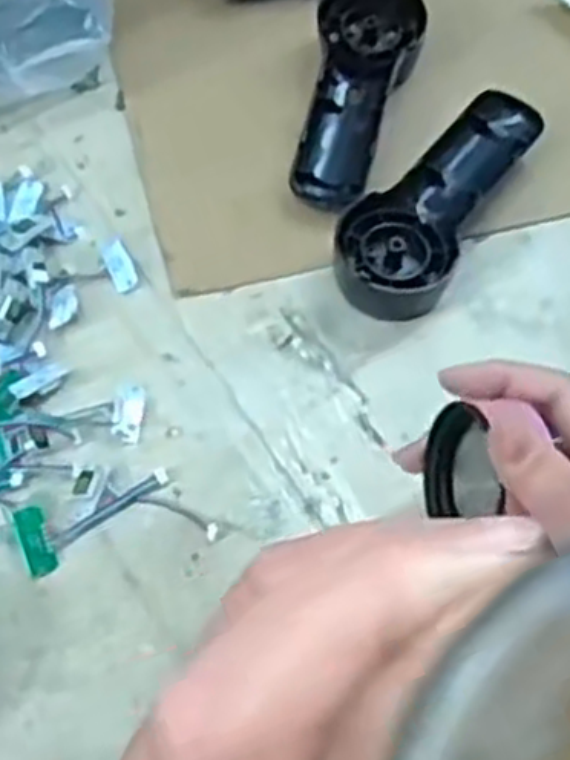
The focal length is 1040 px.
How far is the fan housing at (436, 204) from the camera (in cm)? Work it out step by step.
Endpoints: (499, 90), (362, 313)
True size ~ 13.7 cm
Apparent size = sqrt((499 - 362)**2 + (313 - 90)**2) = 262 px
Depth = focal length * true size / apparent size = 1040 * 13.7 / 262 = 54.4 cm
